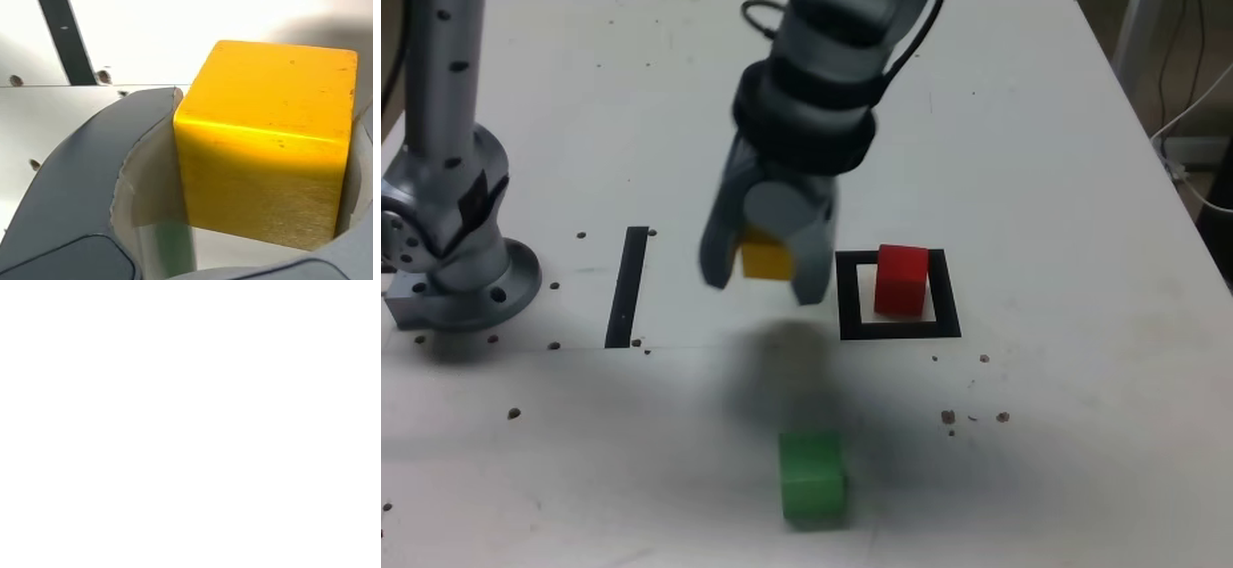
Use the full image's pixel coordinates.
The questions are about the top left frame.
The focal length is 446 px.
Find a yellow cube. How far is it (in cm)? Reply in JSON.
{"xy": [268, 143], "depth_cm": 9.7}
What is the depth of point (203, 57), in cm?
21.7
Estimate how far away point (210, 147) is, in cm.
10.2
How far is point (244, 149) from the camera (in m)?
0.100
